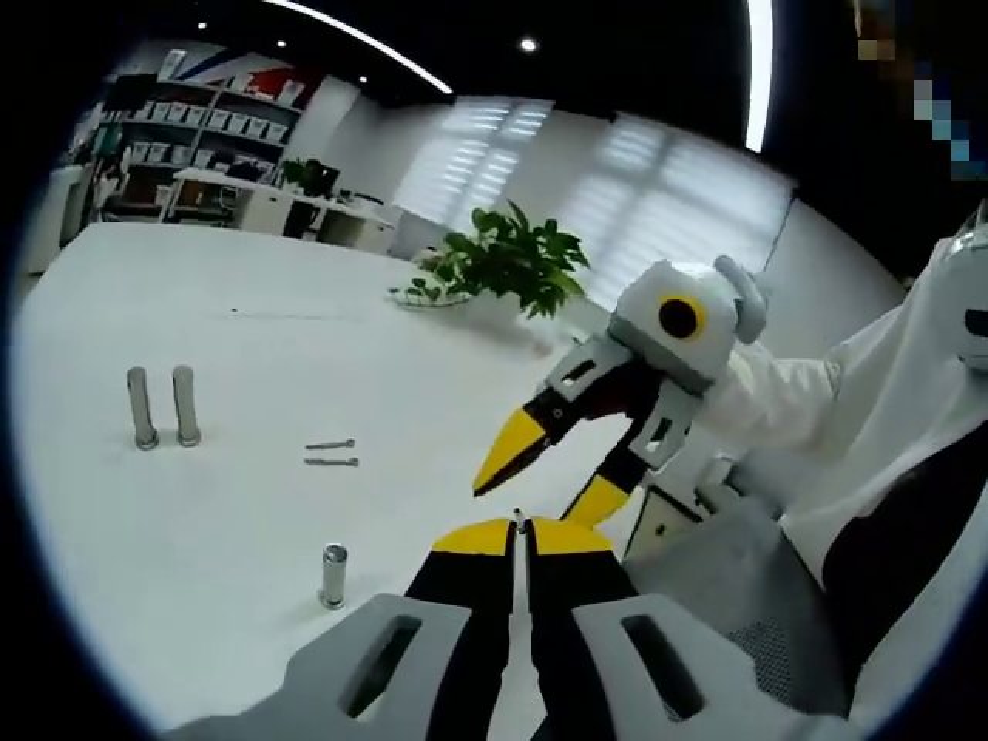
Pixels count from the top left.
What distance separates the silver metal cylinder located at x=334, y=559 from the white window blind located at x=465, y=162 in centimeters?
379 centimeters
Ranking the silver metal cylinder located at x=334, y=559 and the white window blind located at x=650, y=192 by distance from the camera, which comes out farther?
the white window blind
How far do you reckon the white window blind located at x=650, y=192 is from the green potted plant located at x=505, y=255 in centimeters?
210 centimeters
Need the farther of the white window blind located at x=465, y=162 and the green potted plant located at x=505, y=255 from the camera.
the white window blind
